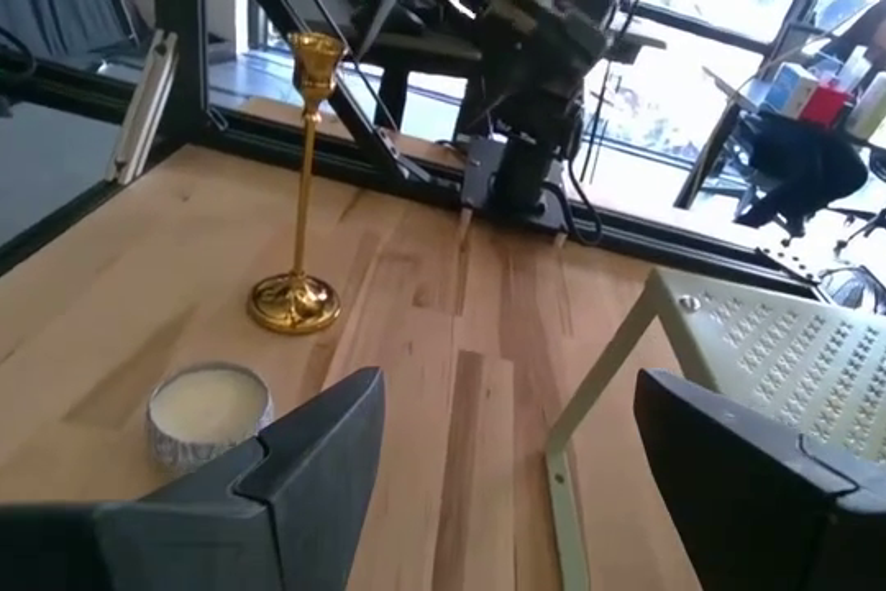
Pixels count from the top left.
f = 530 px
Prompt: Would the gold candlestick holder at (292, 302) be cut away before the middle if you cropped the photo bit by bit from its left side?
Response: Yes

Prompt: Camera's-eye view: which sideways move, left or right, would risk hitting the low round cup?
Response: Left

